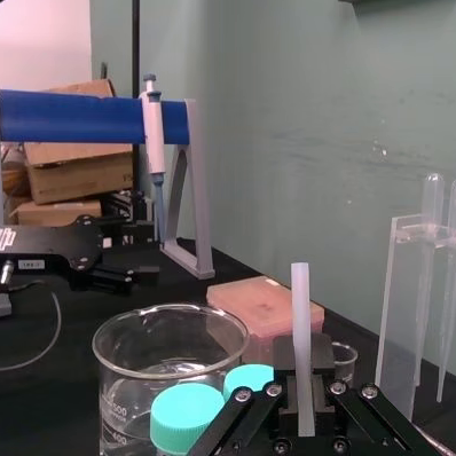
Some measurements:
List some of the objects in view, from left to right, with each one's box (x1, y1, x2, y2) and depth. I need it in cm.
- cardboard box: [15, 201, 102, 227]; 172.8 cm
- cardboard box: [25, 80, 132, 204]; 181.0 cm
- glass beaker: [93, 304, 249, 456]; 30.0 cm
- glass beaker: [332, 341, 359, 386]; 41.5 cm
- plastic pipette: [415, 173, 445, 386]; 30.6 cm

